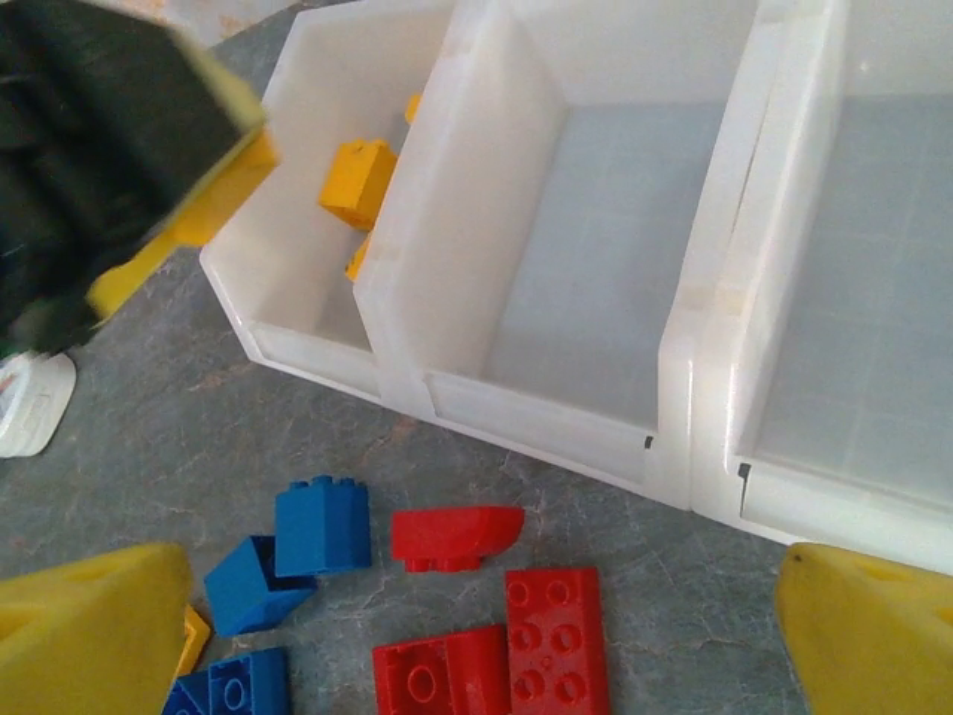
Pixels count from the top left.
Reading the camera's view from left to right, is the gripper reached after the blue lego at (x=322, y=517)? yes
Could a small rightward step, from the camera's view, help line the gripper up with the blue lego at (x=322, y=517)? no
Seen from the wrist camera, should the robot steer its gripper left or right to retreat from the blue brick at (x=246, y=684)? right
